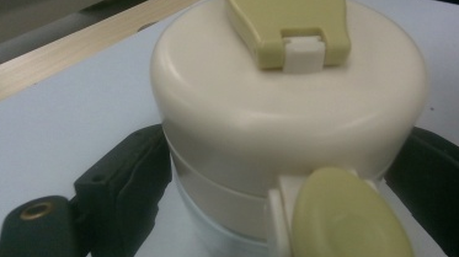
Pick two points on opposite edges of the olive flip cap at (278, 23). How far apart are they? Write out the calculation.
True size: about 2.7 cm
Endpoints: (230, 23), (346, 23)
Size in the image = 346 - 230 = 116 px
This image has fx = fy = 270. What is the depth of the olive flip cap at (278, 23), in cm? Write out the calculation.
Distance from the camera = focal length * true size / size in the image = 270 * 2.7 / 116 = 6.3 cm
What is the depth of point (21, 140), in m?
0.197
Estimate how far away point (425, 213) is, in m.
0.076
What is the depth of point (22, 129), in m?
0.204
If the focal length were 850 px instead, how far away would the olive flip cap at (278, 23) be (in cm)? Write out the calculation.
Distance from the camera = focal length * true size / size in the image = 850 * 2.7 / 116 = 19.8 cm
